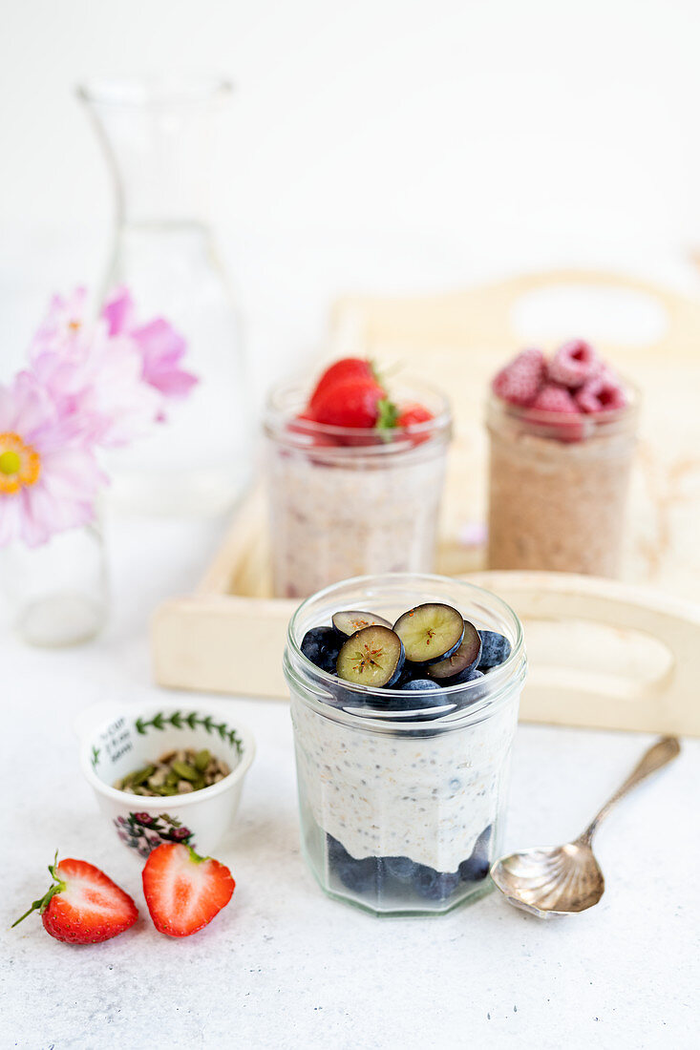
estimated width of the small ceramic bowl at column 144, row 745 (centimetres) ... 6.3
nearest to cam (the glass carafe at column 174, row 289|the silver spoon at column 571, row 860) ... silver spoon
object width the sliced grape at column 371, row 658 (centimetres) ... 2.3
